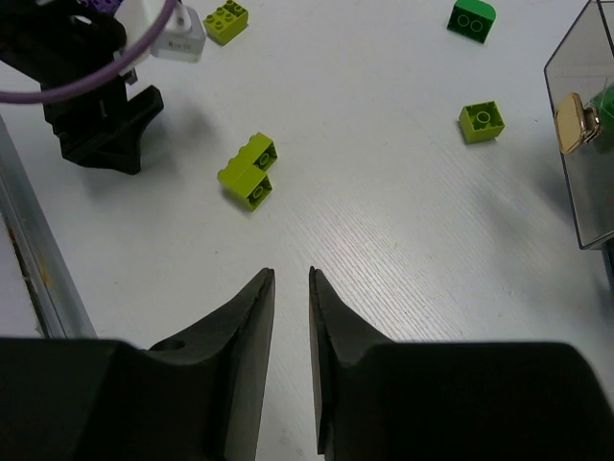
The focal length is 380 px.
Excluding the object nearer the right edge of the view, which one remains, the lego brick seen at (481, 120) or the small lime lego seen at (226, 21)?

the small lime lego

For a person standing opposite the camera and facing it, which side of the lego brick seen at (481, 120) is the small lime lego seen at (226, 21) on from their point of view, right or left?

right

